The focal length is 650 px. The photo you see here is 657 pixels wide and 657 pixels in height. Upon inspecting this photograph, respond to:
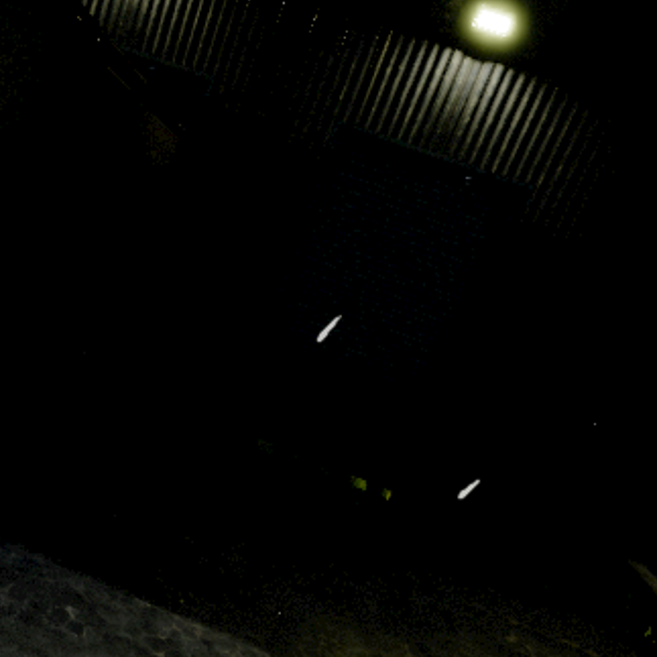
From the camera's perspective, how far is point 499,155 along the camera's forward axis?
10208 millimetres

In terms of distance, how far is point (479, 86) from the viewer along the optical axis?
1005 cm

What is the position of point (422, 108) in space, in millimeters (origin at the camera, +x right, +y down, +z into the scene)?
(1194, -3125, 10086)

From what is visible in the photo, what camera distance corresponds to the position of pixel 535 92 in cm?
1008

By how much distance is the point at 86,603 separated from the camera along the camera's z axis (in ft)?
14.1

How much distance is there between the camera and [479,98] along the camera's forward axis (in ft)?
33.1

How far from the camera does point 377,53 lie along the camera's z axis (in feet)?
32.7

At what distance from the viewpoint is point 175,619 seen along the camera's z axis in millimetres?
4601

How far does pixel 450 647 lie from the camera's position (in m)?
6.03

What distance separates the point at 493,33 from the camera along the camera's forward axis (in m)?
9.86
